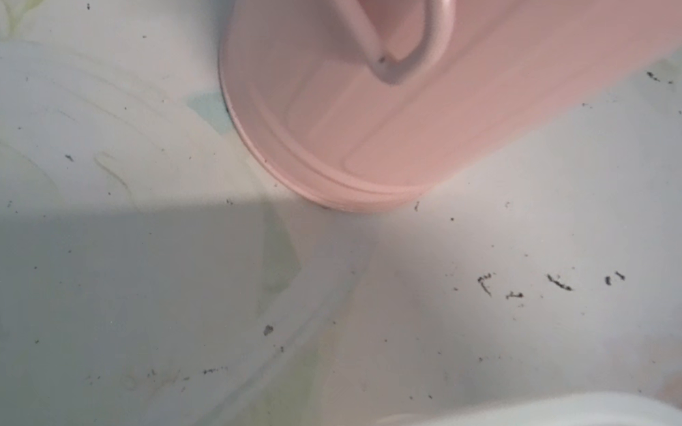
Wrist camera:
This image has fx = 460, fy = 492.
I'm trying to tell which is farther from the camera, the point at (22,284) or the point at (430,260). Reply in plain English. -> Between the point at (430,260) and the point at (22,284), the one that lies farther from the camera is the point at (430,260).
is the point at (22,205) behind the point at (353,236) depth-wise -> Nope
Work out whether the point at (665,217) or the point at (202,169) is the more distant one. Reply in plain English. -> Of the point at (665,217) and the point at (202,169), the more remote from the camera is the point at (665,217).
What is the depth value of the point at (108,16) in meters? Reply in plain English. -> The camera is separated from the point at (108,16) by 0.139 m.
